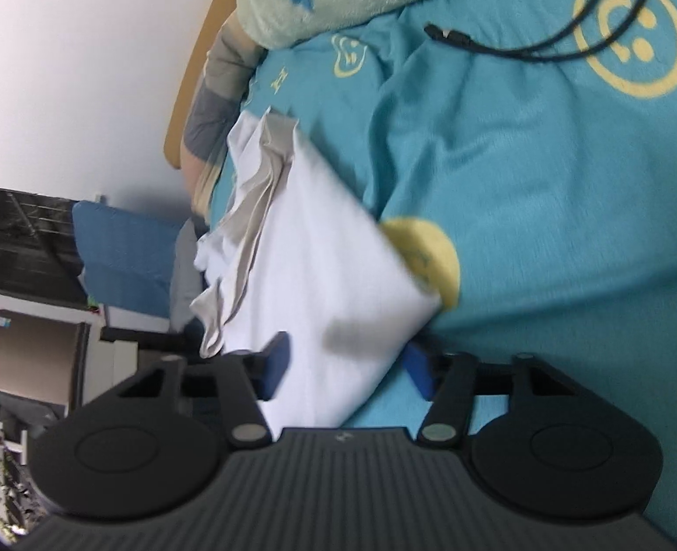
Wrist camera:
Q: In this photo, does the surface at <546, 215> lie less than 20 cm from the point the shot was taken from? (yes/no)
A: yes
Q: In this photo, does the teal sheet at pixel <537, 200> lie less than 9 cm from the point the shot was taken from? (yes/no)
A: no
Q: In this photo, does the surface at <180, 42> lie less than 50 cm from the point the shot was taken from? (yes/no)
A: no
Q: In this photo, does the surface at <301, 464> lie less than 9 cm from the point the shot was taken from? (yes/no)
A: yes
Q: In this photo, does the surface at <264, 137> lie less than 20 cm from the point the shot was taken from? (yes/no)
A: no
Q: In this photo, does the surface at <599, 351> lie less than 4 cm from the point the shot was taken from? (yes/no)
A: no
